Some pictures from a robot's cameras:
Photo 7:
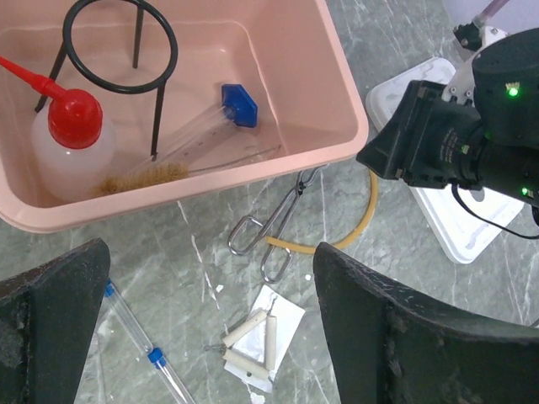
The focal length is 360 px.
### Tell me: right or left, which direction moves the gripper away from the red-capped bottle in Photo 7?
right

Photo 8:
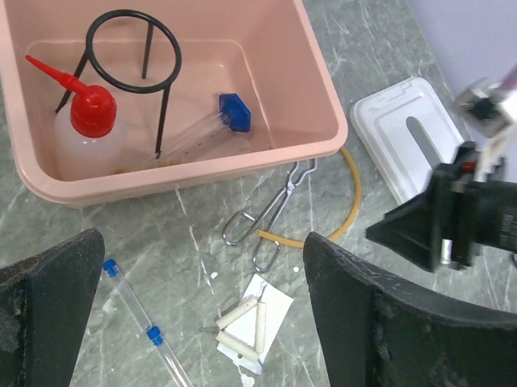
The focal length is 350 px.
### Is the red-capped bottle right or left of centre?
left

